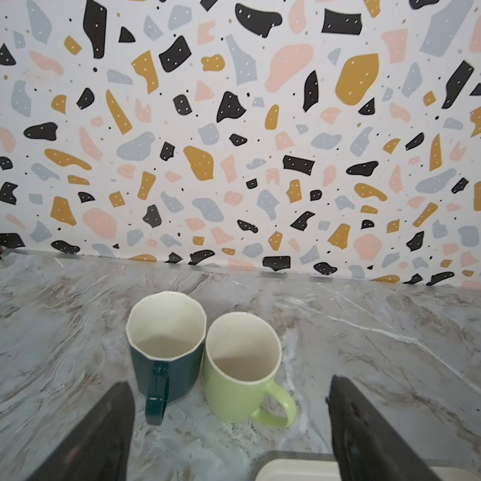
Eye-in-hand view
Q: Suppose a robot must pull the dark teal mug at (x=165, y=327), not push it, so it lines up with the image centre. Which side of the dark teal mug at (x=165, y=327) should the gripper hold, right or left?
A: Right.
Q: Which way, right or left, should you tell someone standing behind the camera and facing the same way to turn so the handle at (x=159, y=383) is straight ahead?
A: Left.
Q: For a person standing opposite the camera and facing it, which side of the handle at (x=159, y=383) is the light green mug at (x=242, y=344) on from their point of view, right or left?
A: Left.
Q: Suppose the image is cut down the middle and the two halves trade places. Would the dark teal mug at (x=165, y=327) then sit in the left-hand half?
A: No.
